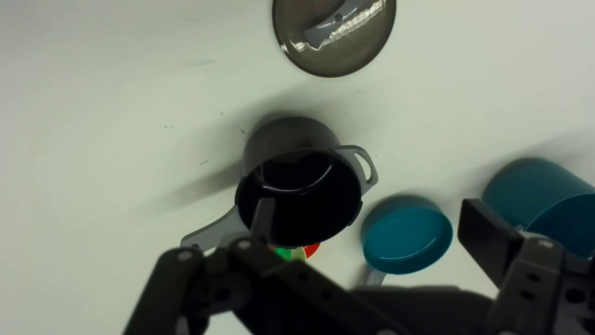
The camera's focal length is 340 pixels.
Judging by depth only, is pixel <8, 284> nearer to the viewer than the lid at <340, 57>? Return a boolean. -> False
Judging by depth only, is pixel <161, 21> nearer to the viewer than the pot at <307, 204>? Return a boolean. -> True
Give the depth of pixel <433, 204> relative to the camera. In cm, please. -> It's 43.0 centimetres away.
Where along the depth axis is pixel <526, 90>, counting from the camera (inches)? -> The camera is 14.6 inches from pixel <526, 90>.
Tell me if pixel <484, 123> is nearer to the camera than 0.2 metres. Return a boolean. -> False
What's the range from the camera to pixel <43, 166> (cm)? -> That's 36.4 centimetres.
